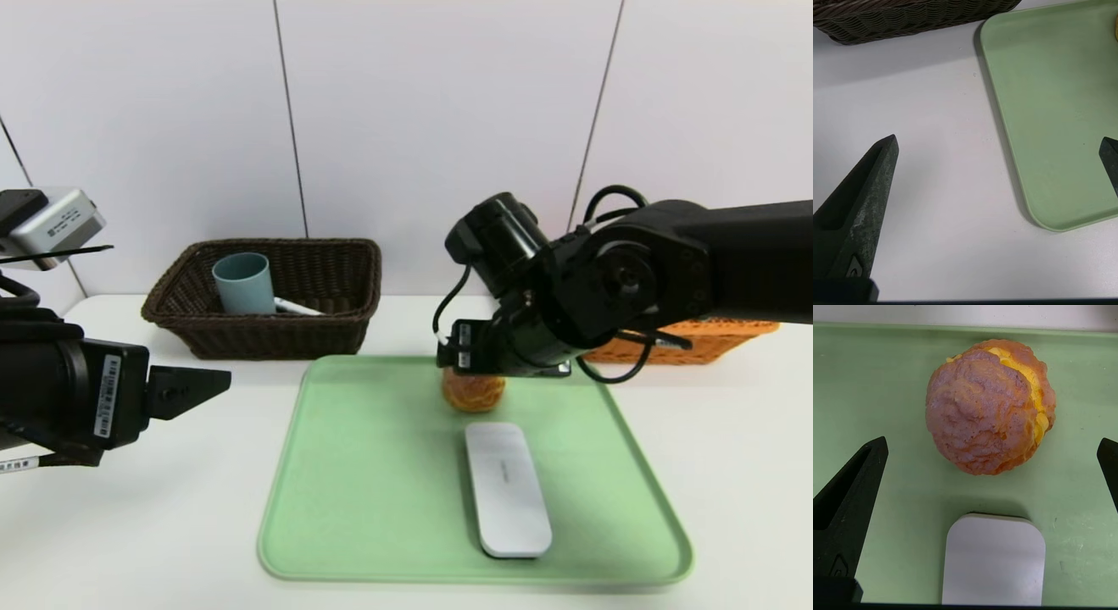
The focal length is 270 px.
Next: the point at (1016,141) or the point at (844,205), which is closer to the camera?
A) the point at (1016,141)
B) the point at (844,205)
B
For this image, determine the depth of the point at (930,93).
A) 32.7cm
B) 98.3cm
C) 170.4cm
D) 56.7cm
A
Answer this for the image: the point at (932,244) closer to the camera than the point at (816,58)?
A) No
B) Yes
B
